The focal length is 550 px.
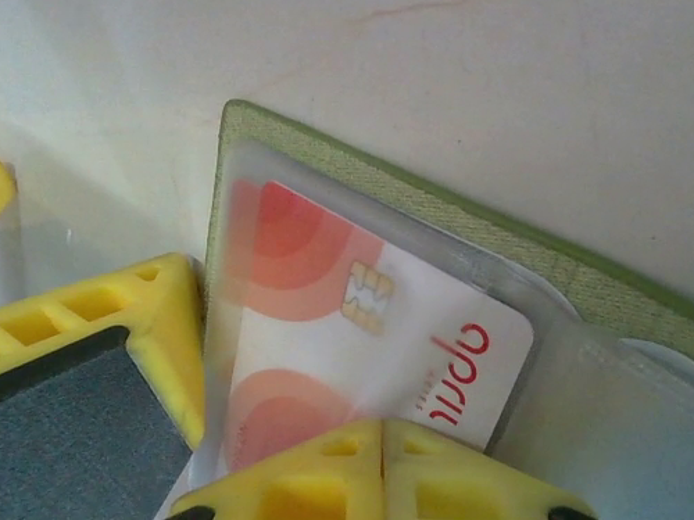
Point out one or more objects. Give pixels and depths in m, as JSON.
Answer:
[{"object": "green cover", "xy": [557, 265], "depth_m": 0.074}, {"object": "white credit card", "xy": [404, 334], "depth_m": 0.093}]

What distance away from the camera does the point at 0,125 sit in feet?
0.597

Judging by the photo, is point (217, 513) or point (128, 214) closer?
point (217, 513)

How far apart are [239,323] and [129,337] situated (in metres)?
0.030

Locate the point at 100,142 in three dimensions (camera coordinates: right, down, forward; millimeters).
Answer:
(-65, -31, 146)

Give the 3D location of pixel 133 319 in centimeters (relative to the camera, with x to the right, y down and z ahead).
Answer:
(-3.9, 1.1, 10.2)

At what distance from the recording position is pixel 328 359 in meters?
0.107

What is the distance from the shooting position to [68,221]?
0.169 meters

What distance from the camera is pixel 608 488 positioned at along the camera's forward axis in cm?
7.6

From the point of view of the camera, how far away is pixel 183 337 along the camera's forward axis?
0.378 ft

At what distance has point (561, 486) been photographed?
0.264 feet

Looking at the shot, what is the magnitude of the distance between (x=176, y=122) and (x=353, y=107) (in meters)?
0.050

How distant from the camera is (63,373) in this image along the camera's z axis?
0.282 ft

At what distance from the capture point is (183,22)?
11.4 centimetres

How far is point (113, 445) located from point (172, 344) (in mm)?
20

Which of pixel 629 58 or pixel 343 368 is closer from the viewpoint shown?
pixel 629 58

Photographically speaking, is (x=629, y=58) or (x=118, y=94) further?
(x=118, y=94)

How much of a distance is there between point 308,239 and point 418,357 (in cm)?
3.0
